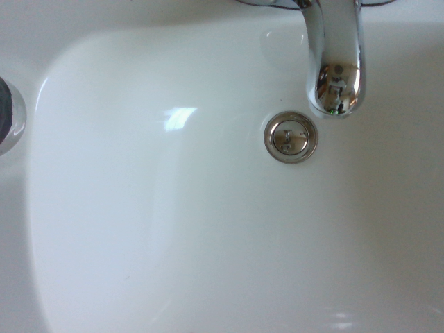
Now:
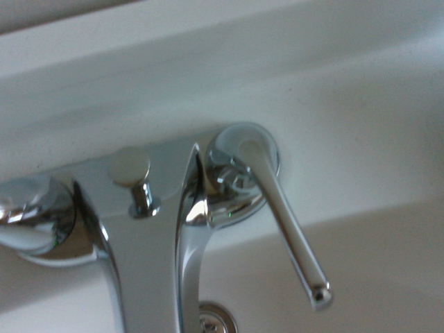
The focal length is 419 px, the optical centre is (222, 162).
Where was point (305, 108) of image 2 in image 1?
out of view
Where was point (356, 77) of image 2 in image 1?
out of view
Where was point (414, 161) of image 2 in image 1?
out of view
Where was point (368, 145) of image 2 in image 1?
out of view
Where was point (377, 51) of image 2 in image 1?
out of view
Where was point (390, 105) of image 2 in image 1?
out of view
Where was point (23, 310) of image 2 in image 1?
[194, 28]
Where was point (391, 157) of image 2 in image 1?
out of view
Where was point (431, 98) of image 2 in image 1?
out of view
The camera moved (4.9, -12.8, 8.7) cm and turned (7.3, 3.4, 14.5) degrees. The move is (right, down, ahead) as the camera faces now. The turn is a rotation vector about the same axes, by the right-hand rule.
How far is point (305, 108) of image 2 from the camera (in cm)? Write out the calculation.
Same point in image 1: out of view, so can't triangulate
Depth by eye ≈ 24.6 cm
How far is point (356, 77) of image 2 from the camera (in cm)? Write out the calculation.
Same point in image 1: out of view, so can't triangulate
Depth by eye ≈ 25.0 cm
